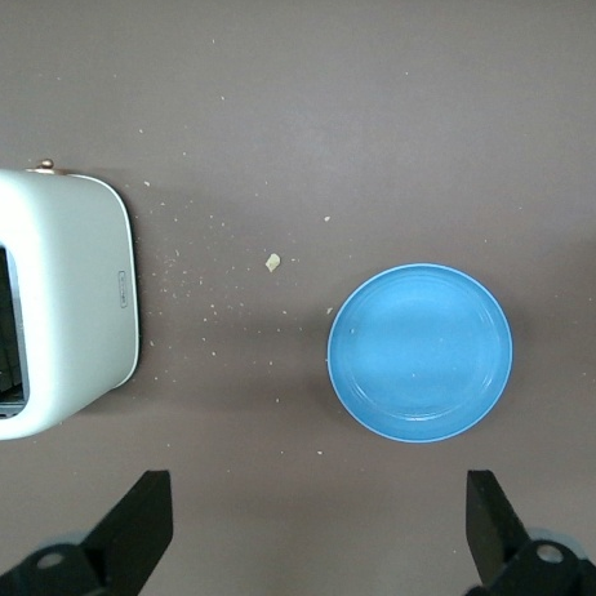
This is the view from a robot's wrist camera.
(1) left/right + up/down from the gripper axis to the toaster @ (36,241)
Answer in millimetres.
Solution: 236 mm left / 81 mm up.
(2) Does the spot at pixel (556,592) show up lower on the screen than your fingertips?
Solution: Yes.
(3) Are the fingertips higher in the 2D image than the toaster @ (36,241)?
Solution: No.
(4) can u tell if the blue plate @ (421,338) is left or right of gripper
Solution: Right.
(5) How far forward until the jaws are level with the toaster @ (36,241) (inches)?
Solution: 9.0 in.
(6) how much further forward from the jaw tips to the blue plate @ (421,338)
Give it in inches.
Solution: 15.3 in.
